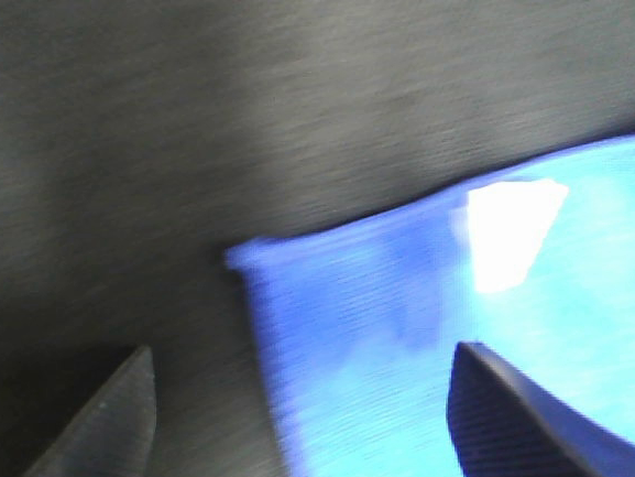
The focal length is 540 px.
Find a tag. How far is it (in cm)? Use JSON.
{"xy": [512, 231], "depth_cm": 14.8}
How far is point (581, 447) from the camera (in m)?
0.078
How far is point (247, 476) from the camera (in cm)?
13.1
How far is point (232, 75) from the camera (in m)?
0.119
